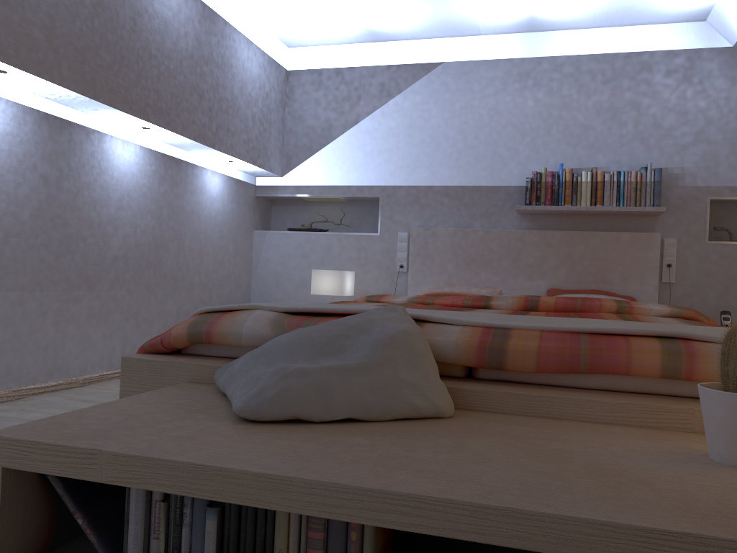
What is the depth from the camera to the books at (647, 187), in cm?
411.9
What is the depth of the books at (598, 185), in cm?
420.0
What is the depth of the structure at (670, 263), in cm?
417.1
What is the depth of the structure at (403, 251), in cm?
467.5
